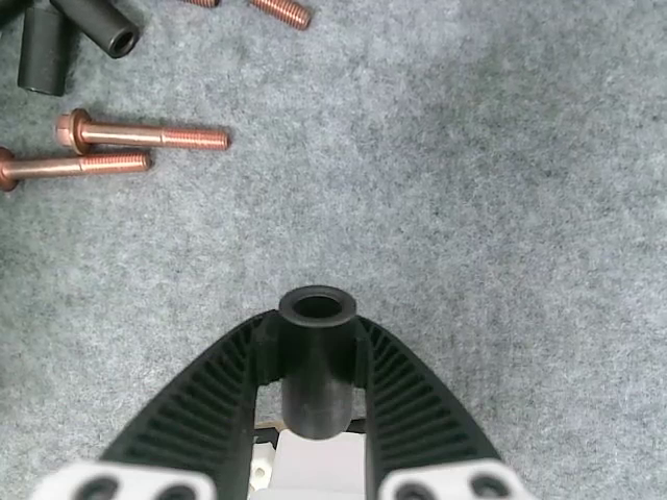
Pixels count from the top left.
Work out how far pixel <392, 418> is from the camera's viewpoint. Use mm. 92
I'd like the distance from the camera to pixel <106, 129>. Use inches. 8.5
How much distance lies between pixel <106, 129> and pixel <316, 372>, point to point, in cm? 16.4
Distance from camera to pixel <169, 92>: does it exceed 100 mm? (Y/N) Y
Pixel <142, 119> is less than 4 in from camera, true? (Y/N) N
